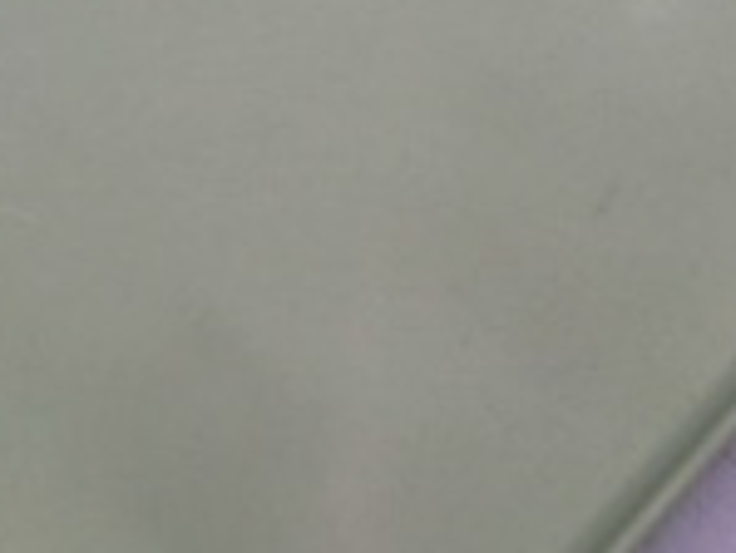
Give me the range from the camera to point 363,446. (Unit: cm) around 18.9 centimetres
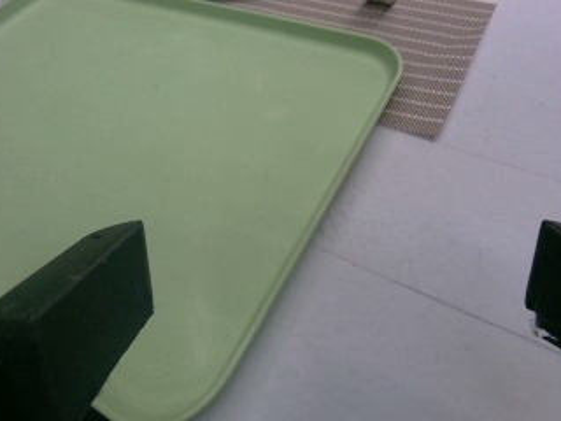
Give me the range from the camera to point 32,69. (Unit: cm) around 32.6 centimetres
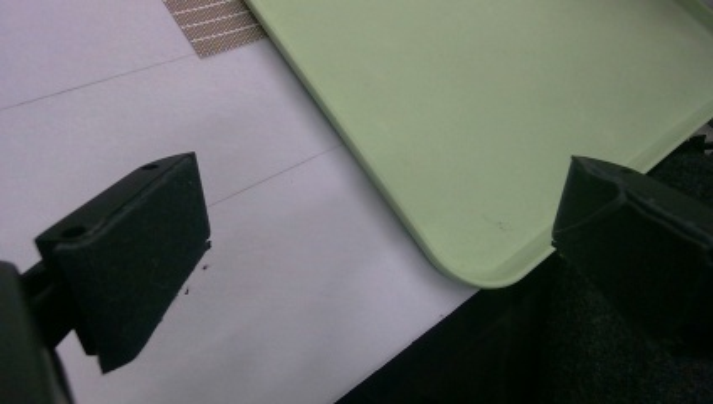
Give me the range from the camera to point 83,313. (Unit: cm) around 5.7 centimetres
